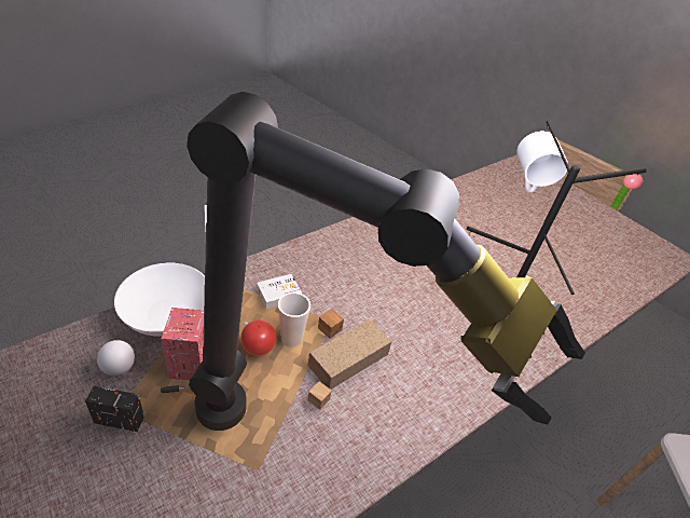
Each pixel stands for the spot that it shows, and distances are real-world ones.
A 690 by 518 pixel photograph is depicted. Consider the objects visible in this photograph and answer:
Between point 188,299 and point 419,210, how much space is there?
2.515ft

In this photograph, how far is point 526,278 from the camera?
58.0cm

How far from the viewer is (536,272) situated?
1333 mm

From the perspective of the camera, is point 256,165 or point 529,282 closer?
point 256,165

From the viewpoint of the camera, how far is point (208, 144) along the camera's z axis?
0.507 metres

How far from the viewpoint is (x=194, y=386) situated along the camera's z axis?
2.736 feet

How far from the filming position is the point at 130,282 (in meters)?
1.071

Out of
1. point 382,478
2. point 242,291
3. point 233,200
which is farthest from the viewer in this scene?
point 382,478

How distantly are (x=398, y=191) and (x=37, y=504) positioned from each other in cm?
75.1

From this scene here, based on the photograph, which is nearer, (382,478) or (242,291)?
(242,291)

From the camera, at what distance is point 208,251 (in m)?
0.634

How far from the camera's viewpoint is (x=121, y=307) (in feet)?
3.374

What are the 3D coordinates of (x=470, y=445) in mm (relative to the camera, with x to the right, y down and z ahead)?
(486, 722, 1995)

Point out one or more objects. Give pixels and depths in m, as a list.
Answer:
- cup (290,323): 0.994 m
- cube (330,323): 1.070 m
- box (114,408): 0.833 m
- block (319,395): 0.948 m

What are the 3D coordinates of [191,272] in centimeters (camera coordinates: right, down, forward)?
(-34.3, 3.0, 111.3)

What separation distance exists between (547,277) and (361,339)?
57.0 cm

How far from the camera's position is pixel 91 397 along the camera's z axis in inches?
32.87

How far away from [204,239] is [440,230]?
234.3 cm
